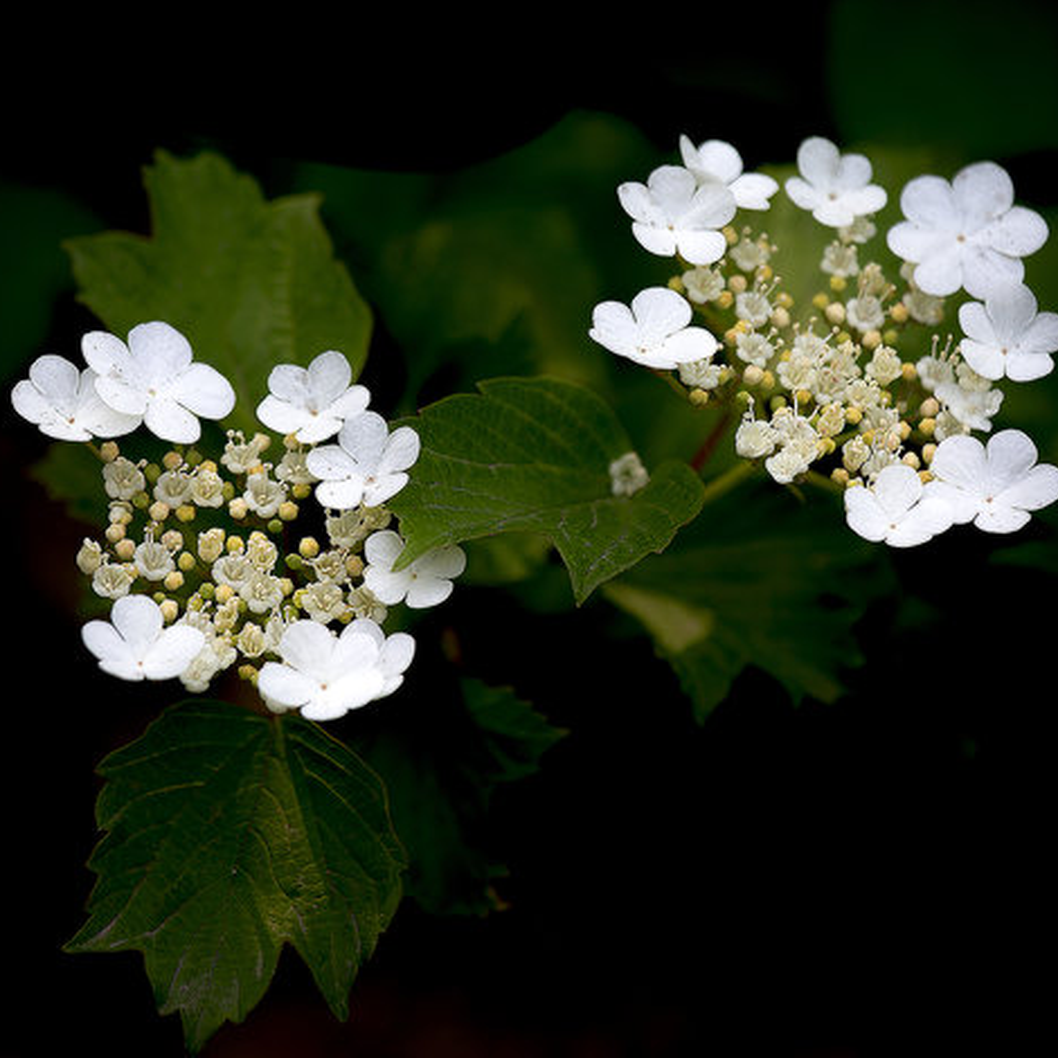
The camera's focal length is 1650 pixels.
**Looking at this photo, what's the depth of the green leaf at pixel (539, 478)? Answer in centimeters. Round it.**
It's about 22 cm away.

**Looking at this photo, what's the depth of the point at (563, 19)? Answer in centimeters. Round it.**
It's about 36 cm away.

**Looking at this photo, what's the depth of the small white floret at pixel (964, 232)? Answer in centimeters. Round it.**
It's about 25 cm away.

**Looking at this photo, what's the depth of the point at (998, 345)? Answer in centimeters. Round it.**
It's about 23 cm away.

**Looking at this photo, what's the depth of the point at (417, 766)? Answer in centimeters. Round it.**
It's about 26 cm away.

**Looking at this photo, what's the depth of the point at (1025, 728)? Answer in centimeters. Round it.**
It's about 31 cm away.

